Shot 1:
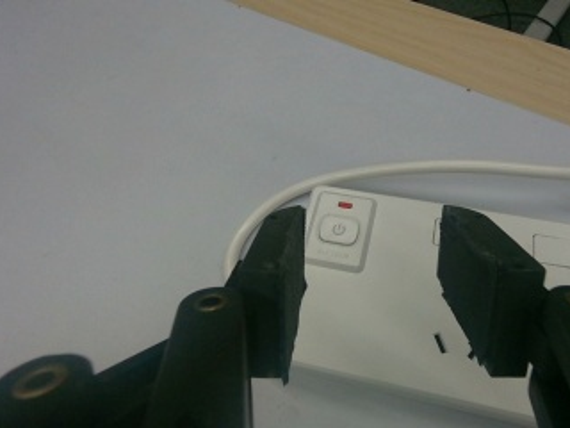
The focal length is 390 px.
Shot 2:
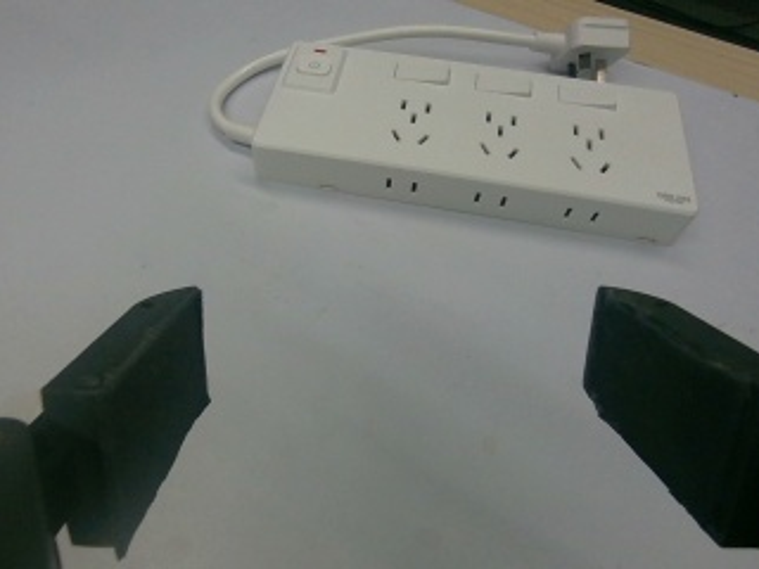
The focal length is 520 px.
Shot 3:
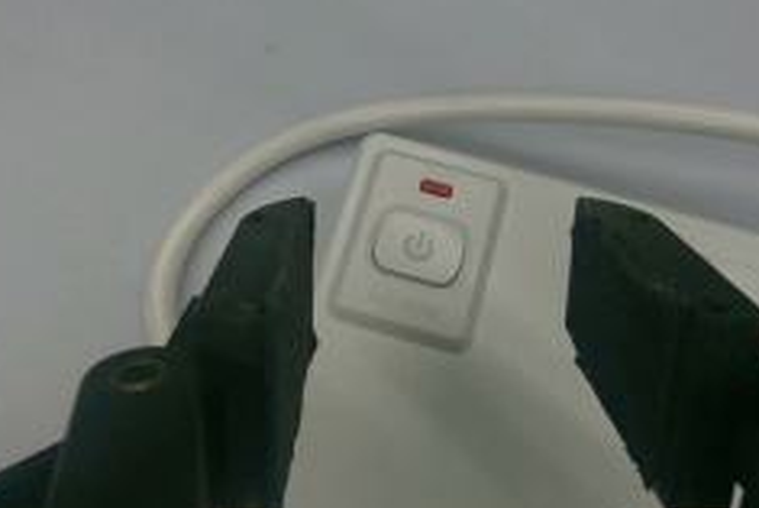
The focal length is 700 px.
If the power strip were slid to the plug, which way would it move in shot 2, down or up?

up

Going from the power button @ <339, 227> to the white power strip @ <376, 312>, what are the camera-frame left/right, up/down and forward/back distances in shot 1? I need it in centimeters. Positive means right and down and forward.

1.6, 3.5, -1.8

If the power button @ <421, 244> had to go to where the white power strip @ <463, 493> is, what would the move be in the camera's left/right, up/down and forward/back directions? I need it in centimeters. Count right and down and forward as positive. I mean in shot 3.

0.7, 4.4, -1.5

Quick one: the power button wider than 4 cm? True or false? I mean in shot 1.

False

